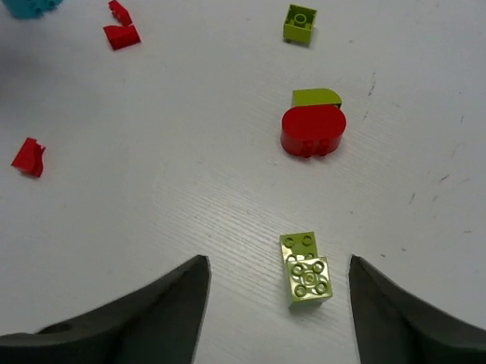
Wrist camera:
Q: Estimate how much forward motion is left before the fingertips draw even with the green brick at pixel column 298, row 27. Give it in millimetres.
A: About 340 millimetres
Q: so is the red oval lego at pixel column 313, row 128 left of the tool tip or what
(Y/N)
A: N
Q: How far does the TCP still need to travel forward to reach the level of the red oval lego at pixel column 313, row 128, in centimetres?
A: About 21.3 centimetres
